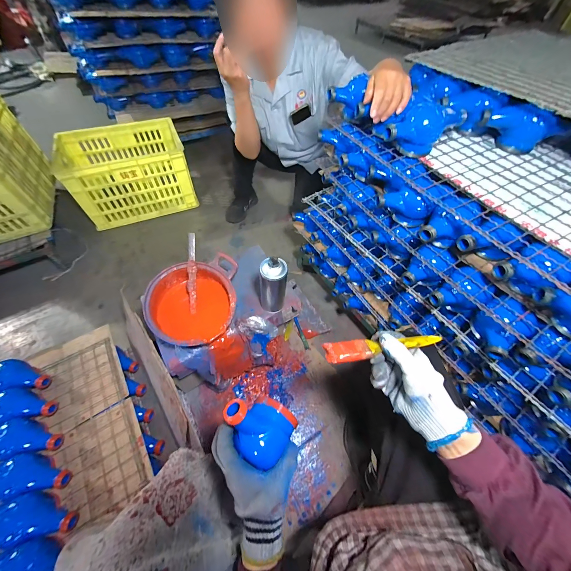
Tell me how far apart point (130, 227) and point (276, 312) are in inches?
40.49

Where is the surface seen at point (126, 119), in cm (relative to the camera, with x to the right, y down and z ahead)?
(-86.4, -90.3, 135.1)

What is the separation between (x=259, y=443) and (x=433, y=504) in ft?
0.948

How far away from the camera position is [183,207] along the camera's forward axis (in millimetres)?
1335

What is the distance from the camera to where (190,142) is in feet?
5.377

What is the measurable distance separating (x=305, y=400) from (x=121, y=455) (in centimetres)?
50.9

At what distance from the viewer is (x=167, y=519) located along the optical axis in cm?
37.7

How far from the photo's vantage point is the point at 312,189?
1.087 metres

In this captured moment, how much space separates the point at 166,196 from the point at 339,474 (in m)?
1.362

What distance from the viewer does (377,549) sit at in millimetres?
351

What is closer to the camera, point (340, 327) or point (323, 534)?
point (323, 534)

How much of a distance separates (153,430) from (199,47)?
173.8 centimetres

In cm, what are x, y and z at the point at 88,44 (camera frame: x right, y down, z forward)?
(-91.5, -112.1, 115.6)

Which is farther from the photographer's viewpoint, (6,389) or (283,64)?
(283,64)

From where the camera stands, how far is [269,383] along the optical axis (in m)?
0.809

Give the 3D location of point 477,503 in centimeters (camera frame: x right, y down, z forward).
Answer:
(23.0, 26.2, 29.9)

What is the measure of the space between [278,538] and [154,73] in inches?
73.50

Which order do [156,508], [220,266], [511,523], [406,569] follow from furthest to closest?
[220,266] > [156,508] > [406,569] > [511,523]

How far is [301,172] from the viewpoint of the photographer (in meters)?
1.126

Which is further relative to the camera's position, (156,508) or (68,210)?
(68,210)

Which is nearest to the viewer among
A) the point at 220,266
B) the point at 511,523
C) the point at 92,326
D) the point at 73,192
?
the point at 511,523

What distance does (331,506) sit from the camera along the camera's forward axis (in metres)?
0.656

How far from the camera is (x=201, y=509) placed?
0.429 m
